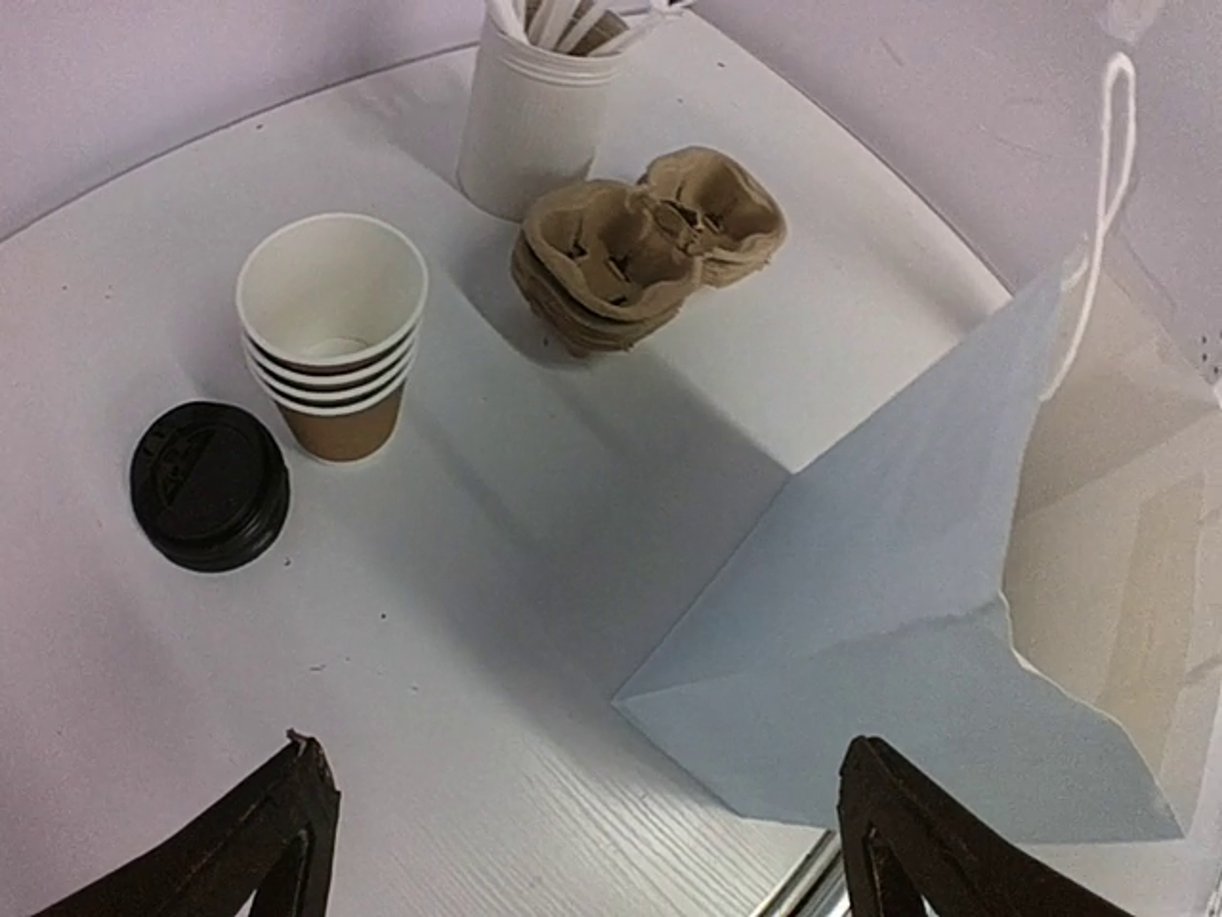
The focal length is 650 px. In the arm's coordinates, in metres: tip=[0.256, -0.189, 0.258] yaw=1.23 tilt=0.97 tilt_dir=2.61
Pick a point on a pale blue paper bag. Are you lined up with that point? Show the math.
Pale blue paper bag: at (917, 612)
Going straight down, the gripper lands at: (465, 772)
Offset right in the picture ≈ 0.083 m
Offset up in the picture ≈ 0.034 m
Picture right, in the arm's axes = (cos(yaw), sin(yaw)) = (cos(1.23), sin(1.23)) = (0.334, 0.942)
Picture up, in the arm's axes = (-sin(yaw), cos(yaw)) = (-0.942, 0.334)
Move = offset right × picture right + offset up × picture up = 0.083 × (0.334, 0.942) + 0.034 × (-0.942, 0.334) = (-0.004, 0.090) m
New position = tip + move = (0.256, -0.189) + (-0.004, 0.090) = (0.252, -0.099) m
Length of the move = √((-0.004)² + 0.090²) = 0.090 m
Lined up (within 0.02 m)? 0.090 ≥ 0.02, so no
